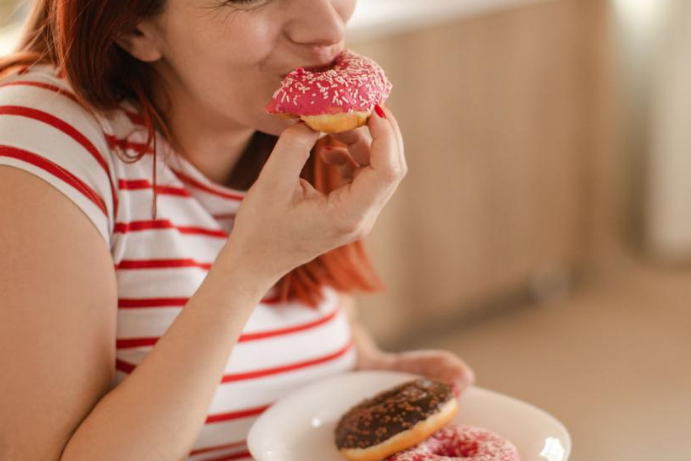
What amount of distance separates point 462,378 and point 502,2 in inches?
74.3

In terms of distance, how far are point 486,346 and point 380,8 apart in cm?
100

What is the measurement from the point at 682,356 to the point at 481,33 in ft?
3.46

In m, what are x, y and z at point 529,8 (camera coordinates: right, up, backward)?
(0.52, 0.62, -2.92)

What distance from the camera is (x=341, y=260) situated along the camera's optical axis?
1.19 meters

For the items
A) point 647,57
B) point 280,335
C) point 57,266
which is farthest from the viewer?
point 647,57

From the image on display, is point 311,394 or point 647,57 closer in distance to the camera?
point 311,394

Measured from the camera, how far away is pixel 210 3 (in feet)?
3.11

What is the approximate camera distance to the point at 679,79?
127 inches

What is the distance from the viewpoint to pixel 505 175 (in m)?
3.01

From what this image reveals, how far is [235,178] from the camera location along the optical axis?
45.6 inches

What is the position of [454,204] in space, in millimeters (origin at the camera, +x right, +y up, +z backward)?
(305, 73, -2901)

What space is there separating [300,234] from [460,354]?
2086 millimetres

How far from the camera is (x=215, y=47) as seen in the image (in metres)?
0.96

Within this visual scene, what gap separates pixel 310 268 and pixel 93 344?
307 millimetres

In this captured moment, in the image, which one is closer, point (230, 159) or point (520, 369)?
point (230, 159)

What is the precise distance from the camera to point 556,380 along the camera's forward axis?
276cm

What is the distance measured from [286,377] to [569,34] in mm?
2186

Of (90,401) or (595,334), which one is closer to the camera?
(90,401)

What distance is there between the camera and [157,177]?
1.03 metres

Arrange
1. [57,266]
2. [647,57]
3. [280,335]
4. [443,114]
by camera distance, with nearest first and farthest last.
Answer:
[57,266] < [280,335] < [443,114] < [647,57]

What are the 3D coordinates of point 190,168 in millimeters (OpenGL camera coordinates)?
(-158, 64, -1067)

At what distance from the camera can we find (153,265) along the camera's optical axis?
1009 mm
